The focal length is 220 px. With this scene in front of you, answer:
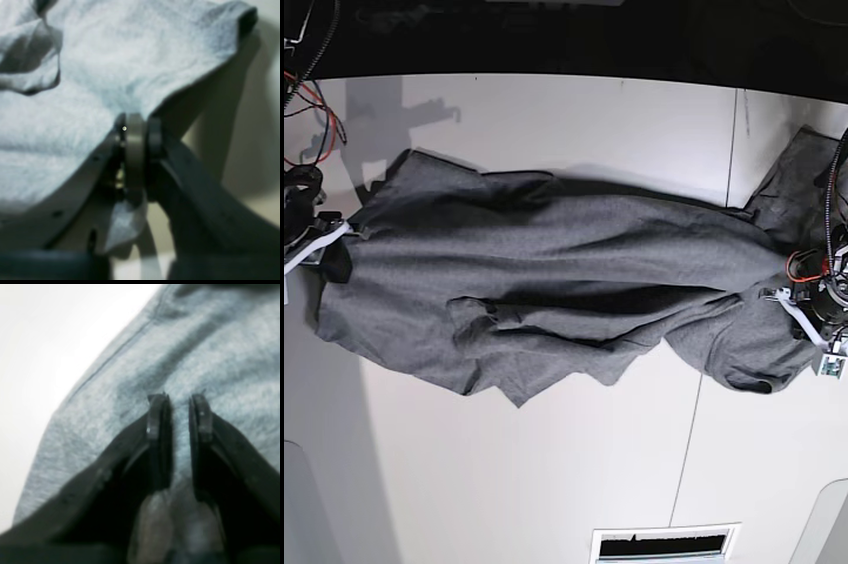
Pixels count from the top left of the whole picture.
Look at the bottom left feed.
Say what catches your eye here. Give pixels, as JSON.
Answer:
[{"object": "t-shirt", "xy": [261, 379]}]

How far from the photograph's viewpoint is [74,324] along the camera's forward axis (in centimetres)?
12.5

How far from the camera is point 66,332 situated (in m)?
0.126

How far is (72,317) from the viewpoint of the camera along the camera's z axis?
4.94 inches

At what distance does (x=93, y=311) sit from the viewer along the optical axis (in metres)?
0.122

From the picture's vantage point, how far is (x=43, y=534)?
55 millimetres

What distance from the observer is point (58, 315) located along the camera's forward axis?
0.421ft
